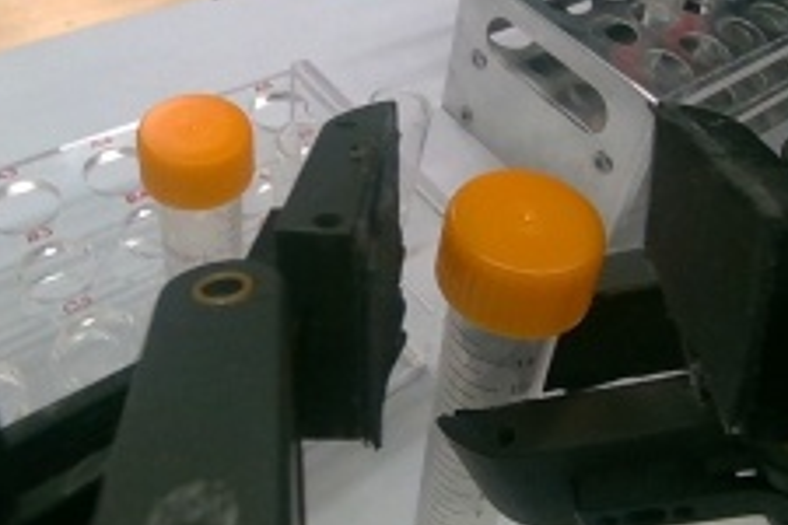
Question: Would a block dropped immediately to the image-right of the orange-capped tube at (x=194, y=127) crowd the space between the orange-capped tube and the orange cap at (x=523, y=243)?
Answer: yes

Question: Pushing the orange-capped tube leftward: does that bring it nearer the image centre?
Answer: no

Question: Tapping the orange cap at (x=523, y=243) on its right edge sends it which way, toward the centre or away from the centre of the image?
Answer: toward the centre

Question: In a re-render with exponential distance fog, which would show stronger contrast, the orange-capped tube or the orange cap at (x=523, y=243)?
Answer: the orange cap

